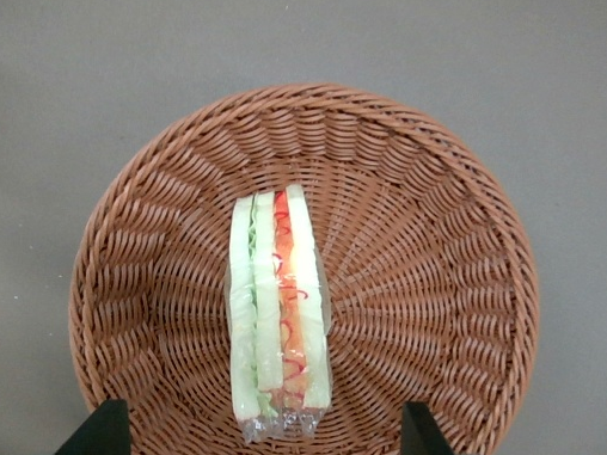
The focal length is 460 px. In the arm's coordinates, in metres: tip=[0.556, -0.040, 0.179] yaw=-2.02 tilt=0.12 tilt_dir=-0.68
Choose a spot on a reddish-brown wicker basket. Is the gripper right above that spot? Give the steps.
Reddish-brown wicker basket: pixel (431, 278)
Where the gripper would land: (273, 365)
Offset right in the image ≈ 0.109 m
Offset up in the image ≈ 0.030 m
Image right, in the arm's axes = (cos(yaw), sin(yaw)) = (cos(-2.02), sin(-2.02)) = (-0.434, -0.901)
Image up, in the arm's axes = (-sin(yaw), cos(yaw)) = (0.901, -0.434)
Move = offset right * image right + offset up * image up = 0.109 * (-0.434, -0.901) + 0.030 * (0.901, -0.434) = (-0.020, -0.111) m
New position = tip + move = (0.556, -0.040) + (-0.020, -0.111) = (0.536, -0.151) m
Length of the move = sqrt((-0.020)^2 + (-0.111)^2) = 0.113 m
Lined up (within 0.02 m)? 0.113 >= 0.02, so no
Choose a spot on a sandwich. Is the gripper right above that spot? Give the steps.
Sandwich: pixel (279, 309)
Where the gripper would land: (273, 365)
Offset right in the image ≈ 0.002 m
Offset up in the image ≈ 0.023 m
Image right, in the arm's axes = (cos(yaw), sin(yaw)) = (cos(-2.02), sin(-2.02)) = (-0.434, -0.901)
Image up, in the arm's axes = (-sin(yaw), cos(yaw)) = (0.901, -0.434)
Move = offset right * image right + offset up * image up = 0.002 * (-0.434, -0.901) + 0.023 * (0.901, -0.434) = (0.020, -0.012) m
New position = tip + move = (0.556, -0.040) + (0.020, -0.012) = (0.576, -0.052) m
Length of the move = sqrt(0.020^2 + (-0.012)^2) = 0.023 m
Lined up (within 0.02 m)? 0.023 >= 0.02, so no
